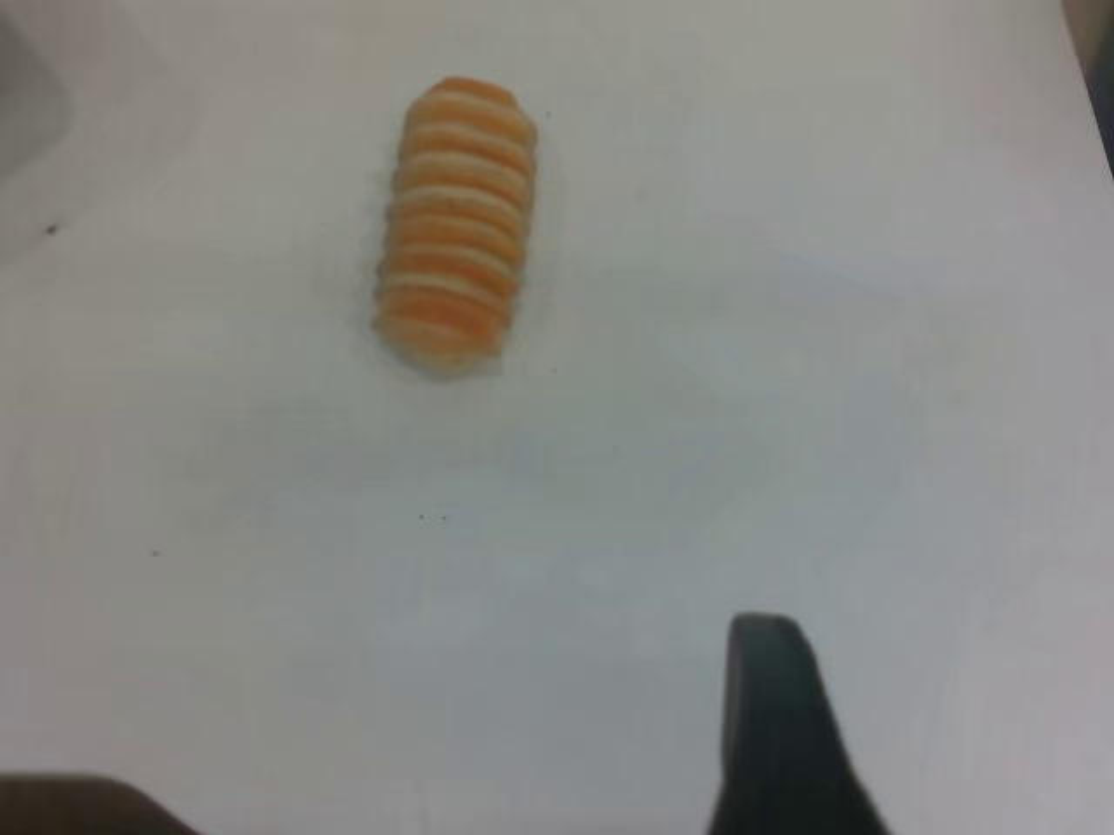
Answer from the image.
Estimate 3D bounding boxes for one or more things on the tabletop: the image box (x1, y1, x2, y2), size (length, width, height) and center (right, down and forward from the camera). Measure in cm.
1. orange ridged bread roll: [374, 78, 536, 372], [14.0, 6.1, 4.6], [-4.3, -8.6, 48.1] cm

